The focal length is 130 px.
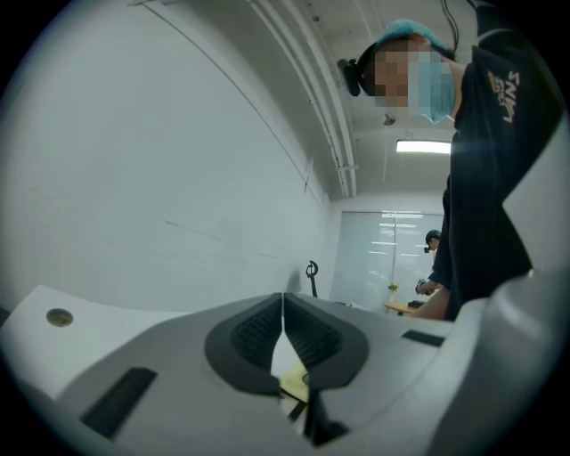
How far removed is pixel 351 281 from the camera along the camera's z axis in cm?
218.6

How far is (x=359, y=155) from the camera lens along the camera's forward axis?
251.7 cm

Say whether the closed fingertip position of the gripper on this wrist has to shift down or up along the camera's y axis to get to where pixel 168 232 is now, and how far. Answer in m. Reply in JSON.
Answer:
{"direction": "up", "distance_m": 0.036}

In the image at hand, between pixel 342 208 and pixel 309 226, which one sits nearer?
pixel 309 226

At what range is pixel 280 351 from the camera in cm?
31.8

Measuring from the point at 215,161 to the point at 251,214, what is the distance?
1.438 ft

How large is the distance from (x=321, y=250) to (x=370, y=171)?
2160mm

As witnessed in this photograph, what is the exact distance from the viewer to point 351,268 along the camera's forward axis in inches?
89.47

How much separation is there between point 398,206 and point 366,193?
703 mm

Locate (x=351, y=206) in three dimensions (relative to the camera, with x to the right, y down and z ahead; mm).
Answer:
(1410, -467, 2636)

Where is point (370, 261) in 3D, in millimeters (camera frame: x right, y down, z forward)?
(1567, 602, 2151)

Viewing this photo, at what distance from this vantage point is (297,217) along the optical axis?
1612 millimetres

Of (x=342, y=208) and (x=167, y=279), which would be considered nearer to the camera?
(x=167, y=279)

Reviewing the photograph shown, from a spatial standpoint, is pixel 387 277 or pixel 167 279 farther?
pixel 387 277

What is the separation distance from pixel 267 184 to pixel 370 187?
2508mm

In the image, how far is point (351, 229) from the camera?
2.515 m

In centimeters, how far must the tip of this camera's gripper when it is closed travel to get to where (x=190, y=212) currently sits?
71.7

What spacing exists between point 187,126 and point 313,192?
1781 mm

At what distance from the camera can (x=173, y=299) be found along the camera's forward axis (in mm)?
513

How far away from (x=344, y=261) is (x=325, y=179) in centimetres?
169.6

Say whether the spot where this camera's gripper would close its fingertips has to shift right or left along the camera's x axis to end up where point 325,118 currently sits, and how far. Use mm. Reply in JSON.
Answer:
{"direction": "right", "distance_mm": 482}

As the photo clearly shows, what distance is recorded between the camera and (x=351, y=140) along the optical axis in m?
1.785

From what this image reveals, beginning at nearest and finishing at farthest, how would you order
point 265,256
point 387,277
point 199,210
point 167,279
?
point 167,279
point 199,210
point 265,256
point 387,277

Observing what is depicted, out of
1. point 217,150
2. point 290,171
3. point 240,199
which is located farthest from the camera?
point 290,171

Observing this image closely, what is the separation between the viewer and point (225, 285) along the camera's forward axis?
0.796 m

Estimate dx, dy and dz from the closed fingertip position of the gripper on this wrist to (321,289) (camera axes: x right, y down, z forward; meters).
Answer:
(0.694, 1.103, 2.224)

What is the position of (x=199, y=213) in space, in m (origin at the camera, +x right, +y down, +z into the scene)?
(-0.458, -0.082, 0.656)
